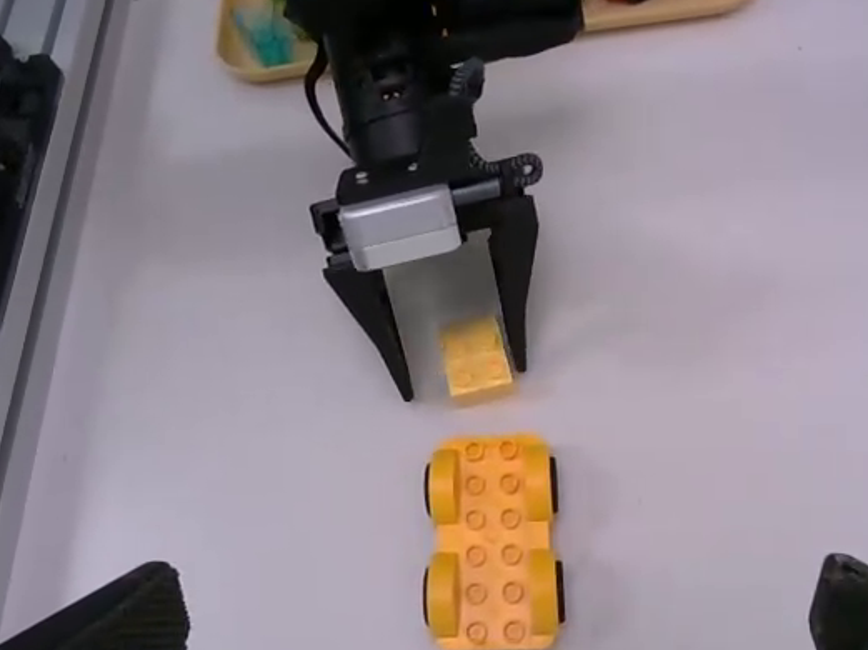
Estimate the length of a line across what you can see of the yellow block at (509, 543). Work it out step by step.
Physical size ≈ 5.0 cm
Endpoints: (436, 545), (549, 542)
Apparent size = sqrt((549 - 436)^2 + (545 - 542)^2) = 113 px
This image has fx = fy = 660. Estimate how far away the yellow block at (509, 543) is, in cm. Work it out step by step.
Depth = focal length * physical size / apparent size = 660 * 5.0 / 113 = 29.2 cm
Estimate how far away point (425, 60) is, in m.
0.270
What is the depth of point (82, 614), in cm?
7.5
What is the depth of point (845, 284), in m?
0.348
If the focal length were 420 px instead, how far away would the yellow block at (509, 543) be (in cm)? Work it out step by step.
Depth = focal length * physical size / apparent size = 420 * 5.0 / 113 = 18.6 cm
